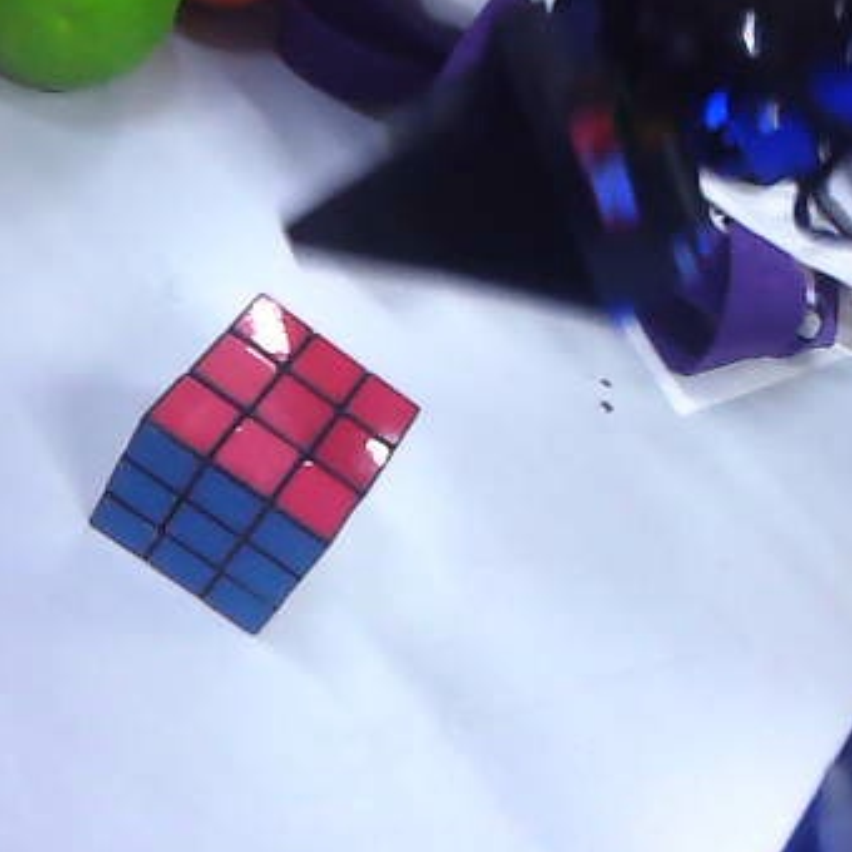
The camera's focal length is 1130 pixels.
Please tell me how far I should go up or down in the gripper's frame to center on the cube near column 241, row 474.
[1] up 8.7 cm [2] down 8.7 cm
2

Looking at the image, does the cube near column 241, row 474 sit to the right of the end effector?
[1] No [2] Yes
1

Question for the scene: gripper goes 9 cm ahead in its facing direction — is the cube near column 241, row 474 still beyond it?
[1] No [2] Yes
2

